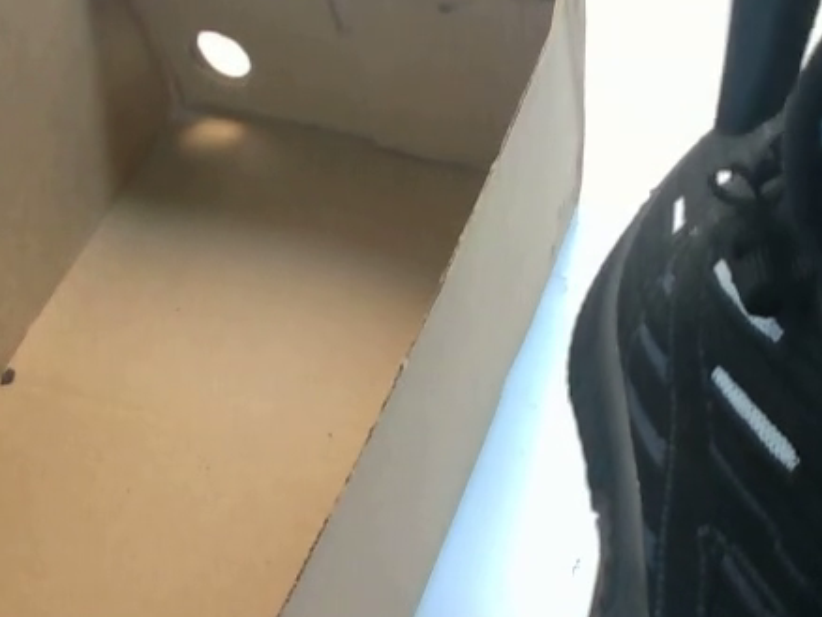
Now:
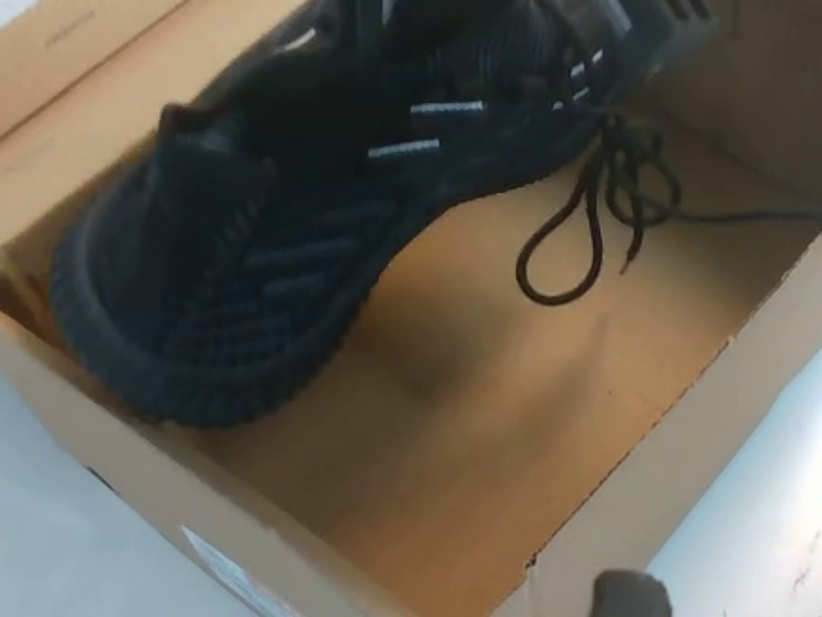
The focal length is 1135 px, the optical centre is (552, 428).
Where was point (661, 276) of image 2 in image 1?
[350, 296]
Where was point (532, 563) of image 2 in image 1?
out of view
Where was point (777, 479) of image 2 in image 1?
[525, 470]
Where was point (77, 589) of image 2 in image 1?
out of view
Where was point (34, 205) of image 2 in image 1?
out of view
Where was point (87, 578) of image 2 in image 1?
out of view
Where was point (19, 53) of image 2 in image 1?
out of view
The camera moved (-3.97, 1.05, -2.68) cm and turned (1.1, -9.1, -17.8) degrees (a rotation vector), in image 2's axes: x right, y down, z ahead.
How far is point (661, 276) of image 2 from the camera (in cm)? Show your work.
Match in image 1: (350, 296)
Lens distortion: small
With the camera's turn undone = (350, 296) rotated by (-1.1, 9.1, 17.8) degrees = (575, 292)
Shift in x = 575 − 661 = -86 px
Pixels from centre = 575 − 552 = 23 px
Depth = (focal length × move right − pixels from centre × move ahead) / shift = (1135 × (-3.97) − 23 × (-2.68)) / (-86) = (-4505.95 − (-61.64)) / (-86) = -4444.31 / (-86) = 51.7 cm
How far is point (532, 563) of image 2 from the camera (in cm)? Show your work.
Match in image 1: out of view, so can't triangulate
Depth by eye ≈ 31.0 cm
